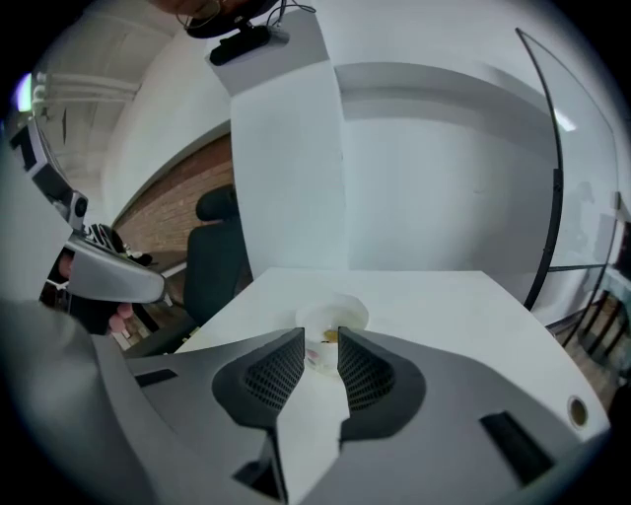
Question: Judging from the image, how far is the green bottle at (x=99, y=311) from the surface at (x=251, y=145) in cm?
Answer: Not found

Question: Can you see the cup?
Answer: Yes

